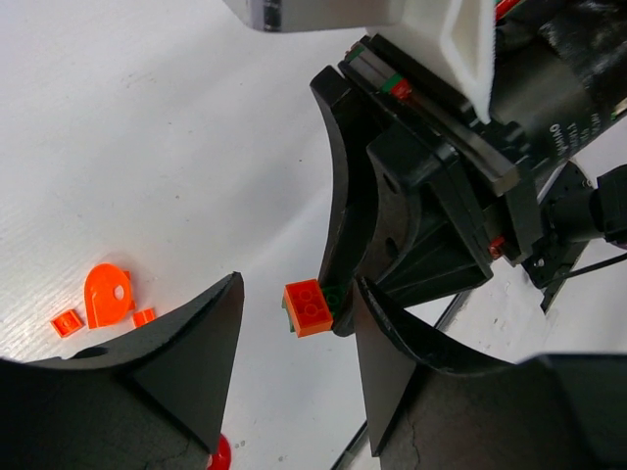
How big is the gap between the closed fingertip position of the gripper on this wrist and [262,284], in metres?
0.216

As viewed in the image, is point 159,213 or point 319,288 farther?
point 159,213

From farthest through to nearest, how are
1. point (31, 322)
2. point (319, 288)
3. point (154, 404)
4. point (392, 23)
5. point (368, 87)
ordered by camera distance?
point (31, 322) → point (319, 288) → point (368, 87) → point (392, 23) → point (154, 404)

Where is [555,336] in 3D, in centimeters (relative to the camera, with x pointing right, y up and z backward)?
(32.9, -13.4, -51.2)

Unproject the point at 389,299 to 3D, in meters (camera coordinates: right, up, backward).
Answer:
(0.023, -0.019, -0.115)

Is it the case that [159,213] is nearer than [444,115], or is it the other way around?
[444,115]

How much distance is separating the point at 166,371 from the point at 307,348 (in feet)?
0.996

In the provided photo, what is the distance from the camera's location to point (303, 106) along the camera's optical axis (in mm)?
410

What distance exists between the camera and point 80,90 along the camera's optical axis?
1.073 ft

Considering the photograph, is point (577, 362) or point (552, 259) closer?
point (577, 362)

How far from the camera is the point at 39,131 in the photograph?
31.0 centimetres

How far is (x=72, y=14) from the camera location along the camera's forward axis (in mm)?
335

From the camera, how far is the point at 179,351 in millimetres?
82

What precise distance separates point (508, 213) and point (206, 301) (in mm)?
102

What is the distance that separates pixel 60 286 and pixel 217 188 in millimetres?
151

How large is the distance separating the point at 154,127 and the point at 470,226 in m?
0.308

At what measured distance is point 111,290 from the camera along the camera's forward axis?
30.2 cm

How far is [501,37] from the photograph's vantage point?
12.0 centimetres

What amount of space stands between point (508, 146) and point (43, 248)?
0.330 meters

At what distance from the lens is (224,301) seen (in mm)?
122

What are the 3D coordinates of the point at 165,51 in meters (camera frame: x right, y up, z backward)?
(-0.140, 0.177, -0.361)

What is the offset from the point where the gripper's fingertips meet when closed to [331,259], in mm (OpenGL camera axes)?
(15, 7, -30)

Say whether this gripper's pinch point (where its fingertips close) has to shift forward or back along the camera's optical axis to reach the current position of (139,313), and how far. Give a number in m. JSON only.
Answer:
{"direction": "forward", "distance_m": 0.163}

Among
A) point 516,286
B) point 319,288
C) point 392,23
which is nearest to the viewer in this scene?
point 392,23

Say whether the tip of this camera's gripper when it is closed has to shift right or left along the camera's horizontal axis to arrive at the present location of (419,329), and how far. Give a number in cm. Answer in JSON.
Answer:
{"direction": "right", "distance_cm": 3.2}

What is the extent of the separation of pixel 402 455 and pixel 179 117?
13.78 inches

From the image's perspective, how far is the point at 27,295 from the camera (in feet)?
0.946
